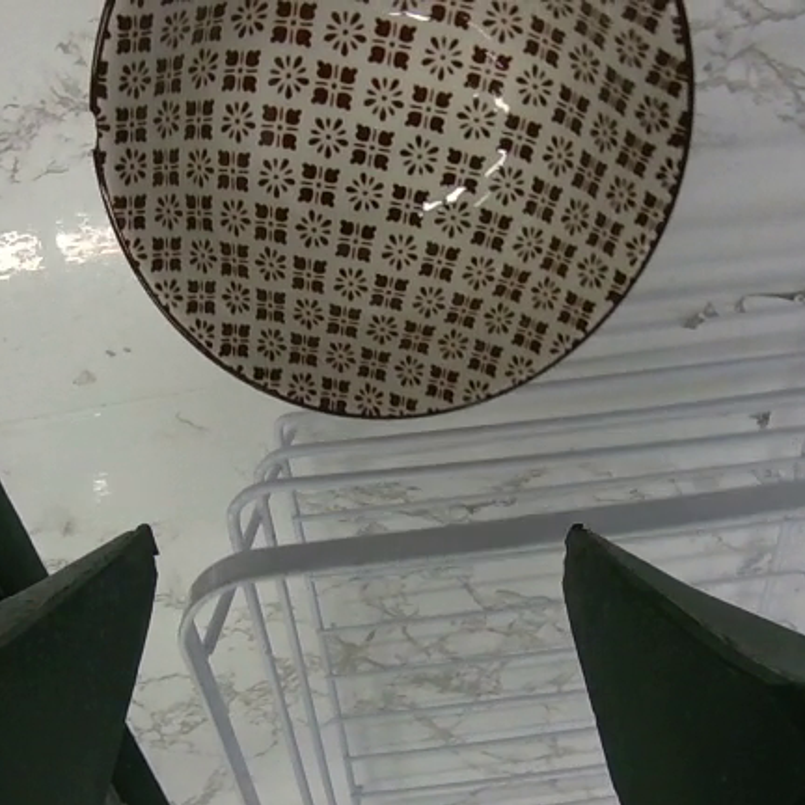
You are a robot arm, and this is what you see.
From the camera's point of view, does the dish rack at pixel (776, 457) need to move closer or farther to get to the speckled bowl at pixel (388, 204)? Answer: closer
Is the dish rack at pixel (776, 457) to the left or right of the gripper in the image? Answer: right
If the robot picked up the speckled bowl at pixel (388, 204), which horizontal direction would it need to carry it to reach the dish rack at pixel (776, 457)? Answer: right
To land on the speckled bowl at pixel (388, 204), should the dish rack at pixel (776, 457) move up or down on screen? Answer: up
